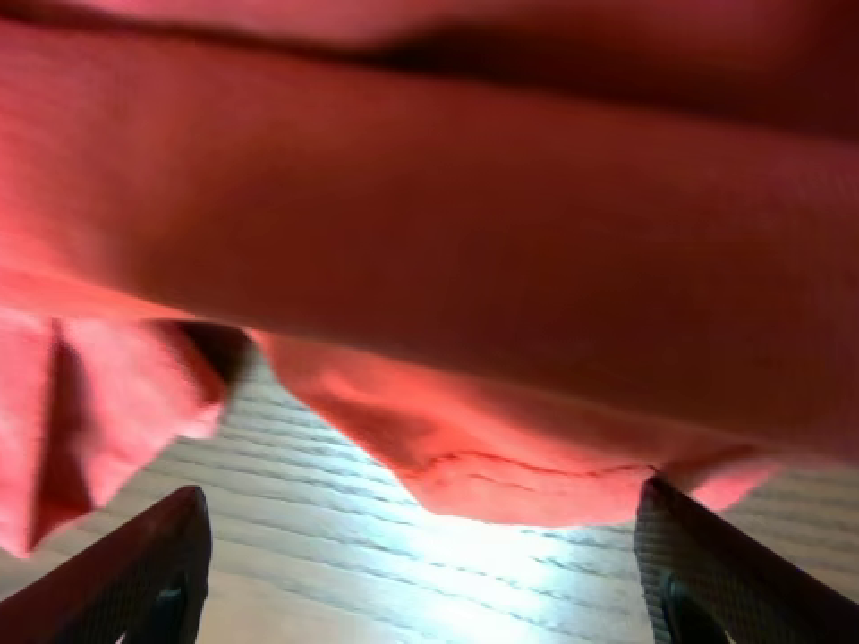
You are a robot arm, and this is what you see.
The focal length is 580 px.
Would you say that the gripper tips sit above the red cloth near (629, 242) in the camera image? No.
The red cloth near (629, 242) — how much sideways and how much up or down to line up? The in-plane displacement between the gripper axis and the red cloth near (629, 242) amounts to 0.026 m right and 0.050 m up.
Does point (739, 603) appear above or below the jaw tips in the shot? In the shot, point (739, 603) is below the jaw tips.
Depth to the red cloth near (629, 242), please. The estimated depth of the red cloth near (629, 242) from the camera is 0.071 m.
